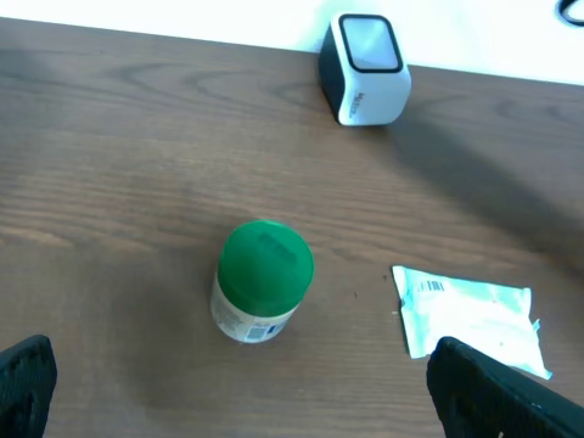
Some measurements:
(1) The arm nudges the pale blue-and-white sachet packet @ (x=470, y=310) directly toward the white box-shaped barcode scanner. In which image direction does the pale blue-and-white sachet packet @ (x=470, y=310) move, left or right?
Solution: left
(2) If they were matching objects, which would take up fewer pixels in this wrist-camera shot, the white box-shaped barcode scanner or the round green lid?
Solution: the white box-shaped barcode scanner
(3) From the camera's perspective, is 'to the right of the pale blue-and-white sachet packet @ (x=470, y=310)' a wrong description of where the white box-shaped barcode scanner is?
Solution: yes
